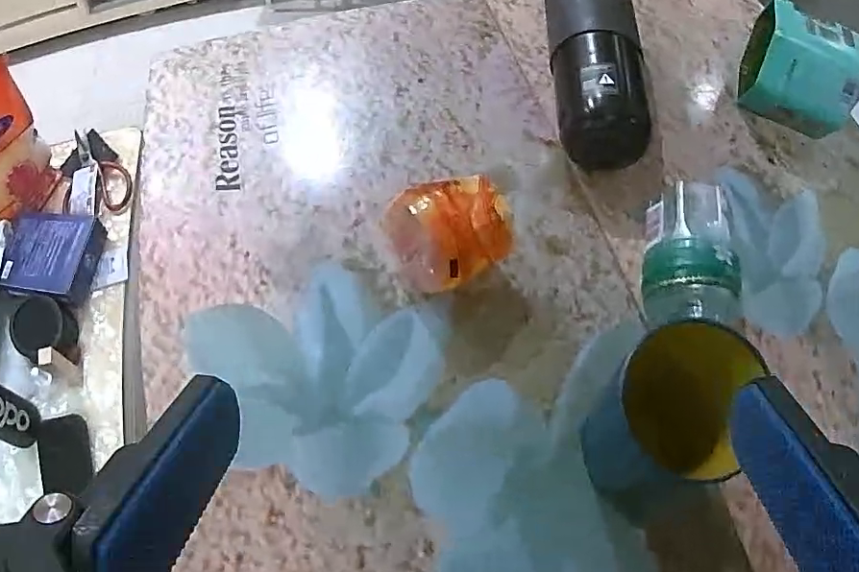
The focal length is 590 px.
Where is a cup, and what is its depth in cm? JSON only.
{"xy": [696, 357], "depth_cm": 26.8}
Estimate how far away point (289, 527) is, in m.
0.290
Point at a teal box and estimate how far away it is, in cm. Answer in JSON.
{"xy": [802, 67], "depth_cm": 43.8}
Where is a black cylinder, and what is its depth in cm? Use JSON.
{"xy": [589, 11], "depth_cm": 44.9}
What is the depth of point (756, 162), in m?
0.479
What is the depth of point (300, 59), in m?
0.493
